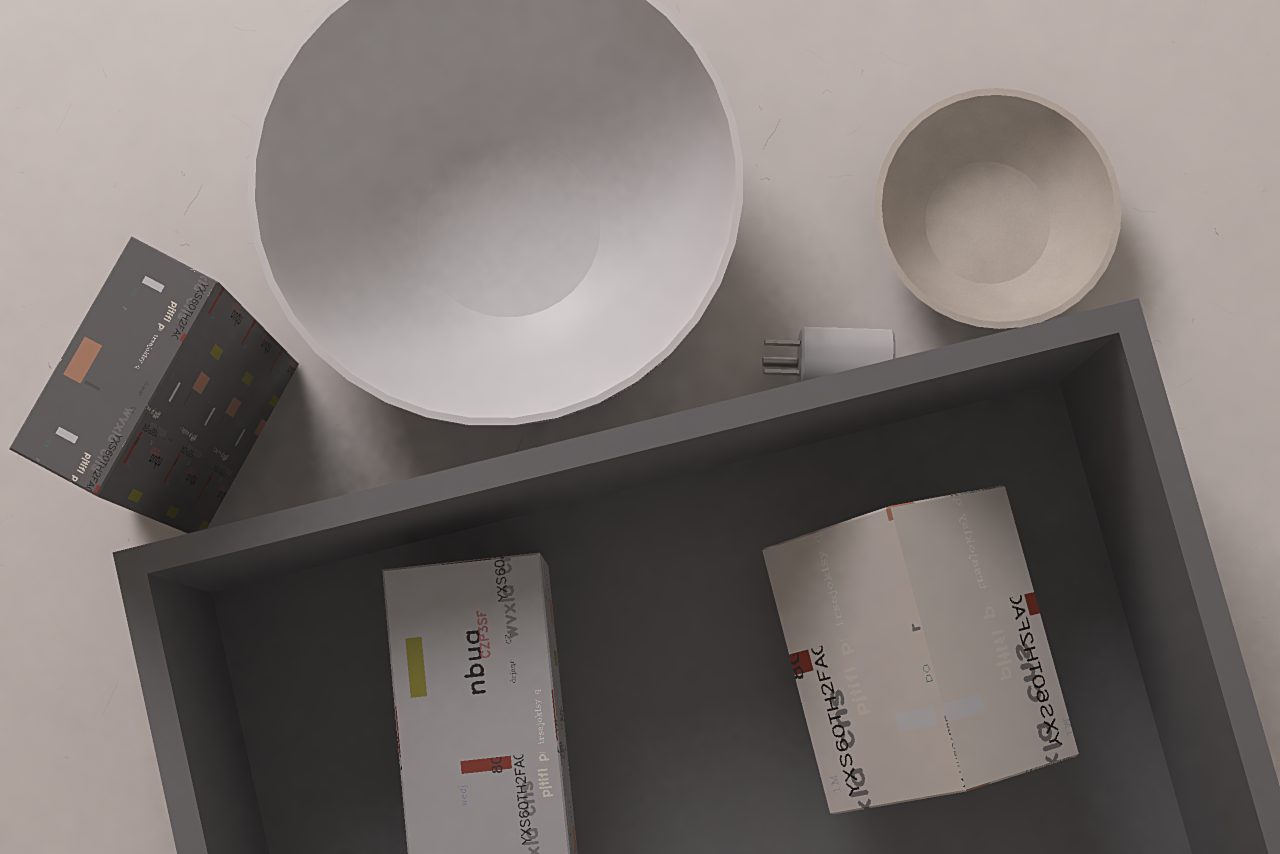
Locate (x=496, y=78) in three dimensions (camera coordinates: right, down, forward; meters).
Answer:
(-0.063, -0.153, 0.916)

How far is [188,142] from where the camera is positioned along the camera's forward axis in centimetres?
92.9

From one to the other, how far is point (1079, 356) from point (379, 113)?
31.7cm

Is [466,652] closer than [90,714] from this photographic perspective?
Yes

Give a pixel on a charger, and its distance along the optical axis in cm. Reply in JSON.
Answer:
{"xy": [831, 351], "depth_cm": 88.1}

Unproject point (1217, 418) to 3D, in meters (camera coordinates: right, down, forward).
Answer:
(0.252, -0.004, 0.910)

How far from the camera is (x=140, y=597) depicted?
781 millimetres

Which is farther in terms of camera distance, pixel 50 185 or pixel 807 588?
pixel 50 185

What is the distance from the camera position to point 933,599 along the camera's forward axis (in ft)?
2.626

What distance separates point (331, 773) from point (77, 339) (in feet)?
0.789

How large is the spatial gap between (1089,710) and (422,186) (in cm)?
36.8

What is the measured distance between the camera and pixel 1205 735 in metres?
0.813

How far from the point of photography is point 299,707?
891 mm

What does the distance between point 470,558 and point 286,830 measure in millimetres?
138

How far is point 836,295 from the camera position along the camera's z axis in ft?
3.012

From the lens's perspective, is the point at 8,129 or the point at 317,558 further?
the point at 8,129

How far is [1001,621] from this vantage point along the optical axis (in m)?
0.819

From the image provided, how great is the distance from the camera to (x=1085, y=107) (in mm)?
929
